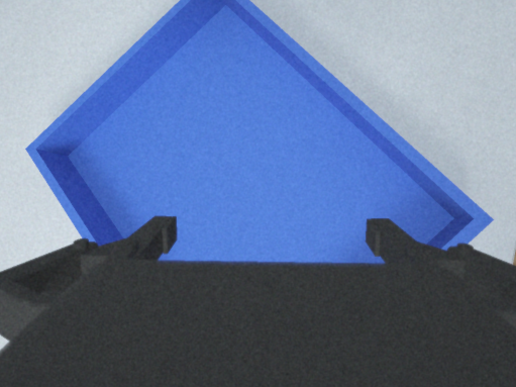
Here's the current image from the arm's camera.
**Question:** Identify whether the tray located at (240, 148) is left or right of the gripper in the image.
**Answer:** left

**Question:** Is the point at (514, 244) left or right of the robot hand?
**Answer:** right

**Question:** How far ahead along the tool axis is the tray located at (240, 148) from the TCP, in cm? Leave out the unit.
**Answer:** 14

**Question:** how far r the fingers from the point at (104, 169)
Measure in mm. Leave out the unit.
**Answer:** 219

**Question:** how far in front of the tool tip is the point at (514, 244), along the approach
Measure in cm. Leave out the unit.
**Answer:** 8

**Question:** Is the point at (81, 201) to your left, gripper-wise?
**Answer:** Yes.

